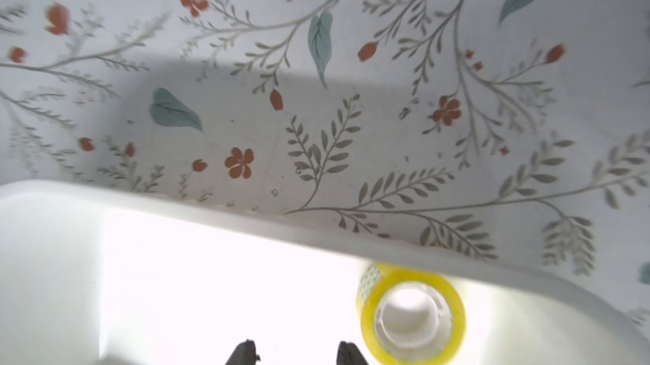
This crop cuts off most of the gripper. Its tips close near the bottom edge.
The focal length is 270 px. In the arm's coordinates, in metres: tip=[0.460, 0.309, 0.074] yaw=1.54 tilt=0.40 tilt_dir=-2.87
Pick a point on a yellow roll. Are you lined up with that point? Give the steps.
Yellow roll: pixel (383, 276)
Where the gripper would land: (313, 300)
Gap right in the picture: about 0.033 m
Gap up in the picture: about 0.017 m
Picture right, in the arm's axes = (cos(yaw), sin(yaw)) = (cos(1.54), sin(1.54)) = (0.031, 1.000)
Picture up, in the arm's axes = (-sin(yaw), cos(yaw)) = (-1.000, 0.031)
Move = gap right * picture right + gap up * picture up = 0.033 * (0.031, 1.000) + 0.017 * (-1.000, 0.031) = (-0.016, 0.034) m
New position = tip + move = (0.460, 0.309) + (-0.016, 0.034) = (0.444, 0.343) m
Length of the move = sqrt((-0.016)^2 + 0.034^2) = 0.038 m
Lined up (within 0.02 m)? 0.038 >= 0.02, so no
